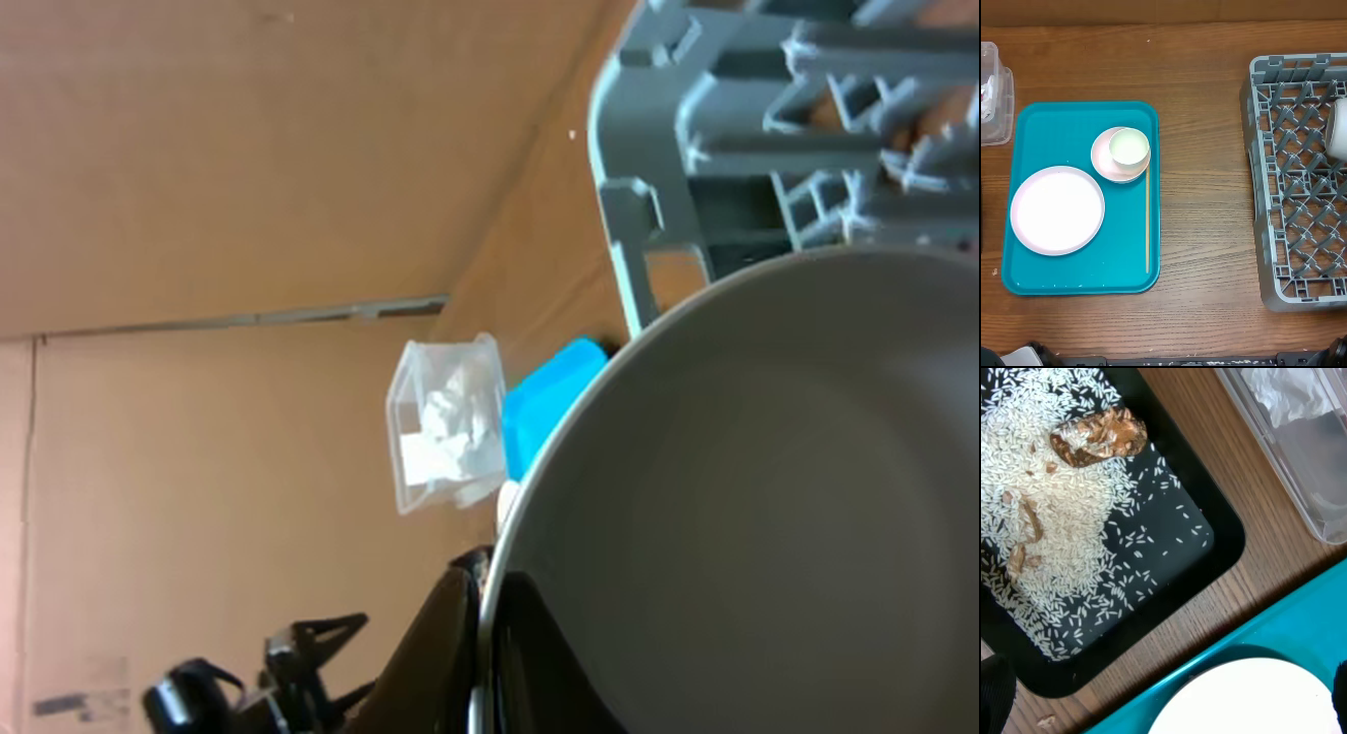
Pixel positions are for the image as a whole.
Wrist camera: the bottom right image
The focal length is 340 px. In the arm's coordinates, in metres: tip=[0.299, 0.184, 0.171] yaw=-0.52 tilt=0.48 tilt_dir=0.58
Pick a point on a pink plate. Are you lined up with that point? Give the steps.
Pink plate: pixel (1247, 698)
Spot straight below the gripper: (1124, 590)
Offset right in the picture ≈ 0.104 m
Offset up in the picture ≈ -0.094 m
Picture right, in the arm's axes = (cos(yaw), sin(yaw)) = (cos(-0.52), sin(-0.52)) = (0.868, -0.497)
Picture up, in the arm's axes = (-sin(yaw), cos(yaw)) = (0.497, 0.868)
Move = offset right · picture right + offset up · picture up = 0.104 · (0.868, -0.497) + (-0.094) · (0.497, 0.868) = (0.044, -0.133) m
Target = tip + move = (0.299, 0.184) + (0.044, -0.133) = (0.343, 0.051) m
Distance to move = √(0.044² + (-0.133)²) = 0.140 m
Lined up (within 0.02 m)? 0.140 ≥ 0.02, so no
